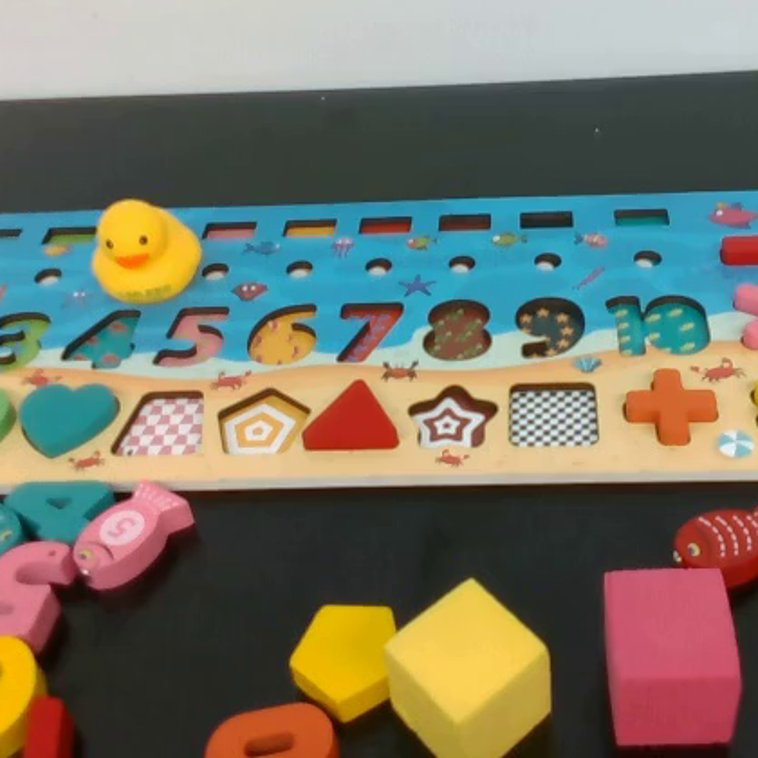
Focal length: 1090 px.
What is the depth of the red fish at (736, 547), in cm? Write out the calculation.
Real size ≈ 2.7 cm
Opposite edges: (727, 510), (745, 581)
Size in pixels = √((745 − 727)² + (581 − 510)²) = 73 px
Depth = focal length × real size ÷ size in pixels = 1090 × 2.7 ÷ 73 = 40.3 cm
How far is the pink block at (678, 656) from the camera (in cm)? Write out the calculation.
Real size ≈ 3.9 cm
Opposite edges: (607, 660), (736, 654)
Size in pixels = √((736 − 607)² + (660 − 654)²) = 129 px
Depth = focal length × real size ÷ size in pixels = 1090 × 3.9 ÷ 129 = 33.0 cm
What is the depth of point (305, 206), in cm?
57.4
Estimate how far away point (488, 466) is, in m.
0.442
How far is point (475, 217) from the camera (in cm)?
56.5
